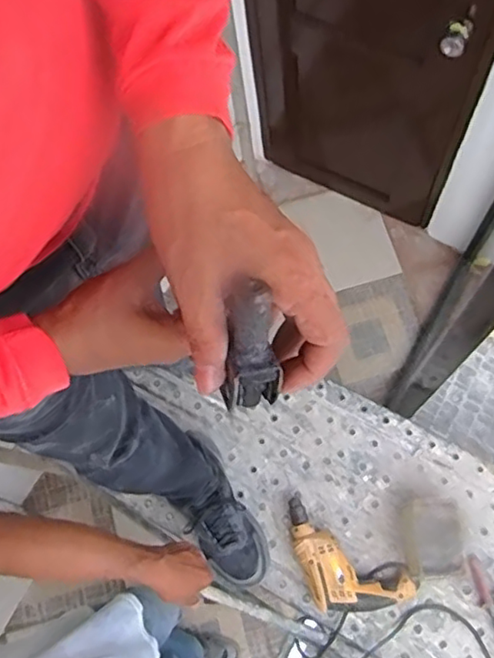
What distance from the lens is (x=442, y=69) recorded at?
66.39 inches

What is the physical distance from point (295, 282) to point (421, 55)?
1712 millimetres

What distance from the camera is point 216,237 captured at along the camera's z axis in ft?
0.961

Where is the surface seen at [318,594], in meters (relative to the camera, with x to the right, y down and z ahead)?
(0.128, 0.476, 1.078)

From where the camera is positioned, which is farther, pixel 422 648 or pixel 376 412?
pixel 376 412

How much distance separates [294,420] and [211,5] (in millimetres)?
1027

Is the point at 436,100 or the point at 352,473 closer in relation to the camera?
the point at 352,473

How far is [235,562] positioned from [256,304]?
3.143 feet

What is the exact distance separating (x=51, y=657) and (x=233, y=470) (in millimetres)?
468

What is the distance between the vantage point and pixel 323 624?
1101 millimetres

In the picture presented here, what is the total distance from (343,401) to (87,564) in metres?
0.592

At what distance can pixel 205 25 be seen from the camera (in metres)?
0.286

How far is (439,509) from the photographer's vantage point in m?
1.068

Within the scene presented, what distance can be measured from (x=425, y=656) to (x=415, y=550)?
0.623ft

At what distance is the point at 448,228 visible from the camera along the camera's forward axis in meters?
2.138

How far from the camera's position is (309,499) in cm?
117.6

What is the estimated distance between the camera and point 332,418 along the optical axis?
123.6cm

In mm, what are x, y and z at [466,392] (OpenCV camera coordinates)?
(784, 225, 2128)

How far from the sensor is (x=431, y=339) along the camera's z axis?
86.67 inches

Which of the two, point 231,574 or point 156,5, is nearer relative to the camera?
point 156,5

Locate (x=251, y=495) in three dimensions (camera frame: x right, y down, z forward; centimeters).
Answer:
(0.9, 32.7, 119.0)

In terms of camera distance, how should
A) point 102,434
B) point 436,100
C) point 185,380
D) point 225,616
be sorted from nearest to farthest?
1. point 102,434
2. point 185,380
3. point 436,100
4. point 225,616

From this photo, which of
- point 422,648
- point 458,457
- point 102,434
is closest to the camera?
point 102,434
